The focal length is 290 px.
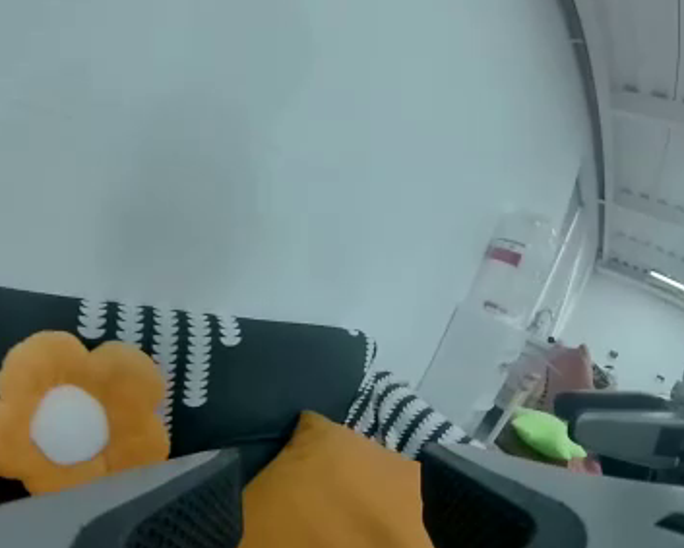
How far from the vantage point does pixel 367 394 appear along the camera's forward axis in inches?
31.59

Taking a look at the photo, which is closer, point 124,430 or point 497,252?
point 124,430

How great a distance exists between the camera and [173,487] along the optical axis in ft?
0.173

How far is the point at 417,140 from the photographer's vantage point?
788mm

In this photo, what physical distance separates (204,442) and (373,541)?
374 millimetres

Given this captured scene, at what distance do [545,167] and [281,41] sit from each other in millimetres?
1633

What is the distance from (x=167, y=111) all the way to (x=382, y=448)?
2.480 feet

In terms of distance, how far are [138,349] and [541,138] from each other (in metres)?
1.890

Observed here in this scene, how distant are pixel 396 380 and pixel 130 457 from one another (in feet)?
2.335

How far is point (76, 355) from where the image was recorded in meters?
0.322

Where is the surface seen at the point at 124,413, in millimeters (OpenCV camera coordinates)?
(-317, 197, 334)

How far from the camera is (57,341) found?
0.306 meters

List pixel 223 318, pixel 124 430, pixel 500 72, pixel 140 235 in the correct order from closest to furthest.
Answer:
pixel 124 430 < pixel 140 235 < pixel 223 318 < pixel 500 72

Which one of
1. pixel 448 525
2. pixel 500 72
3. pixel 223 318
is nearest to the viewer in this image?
pixel 448 525

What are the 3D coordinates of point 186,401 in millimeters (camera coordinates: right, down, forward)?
(-292, 237, 475)

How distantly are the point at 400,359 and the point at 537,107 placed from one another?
1.393 m

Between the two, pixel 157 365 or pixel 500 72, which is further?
pixel 500 72

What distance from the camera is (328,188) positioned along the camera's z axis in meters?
0.659

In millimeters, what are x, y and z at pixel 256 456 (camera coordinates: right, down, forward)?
(-183, 390, 540)

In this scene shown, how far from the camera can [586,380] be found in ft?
3.783

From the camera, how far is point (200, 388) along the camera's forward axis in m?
0.493

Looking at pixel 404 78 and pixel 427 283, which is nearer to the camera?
pixel 404 78

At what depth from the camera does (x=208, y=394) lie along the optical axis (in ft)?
1.651
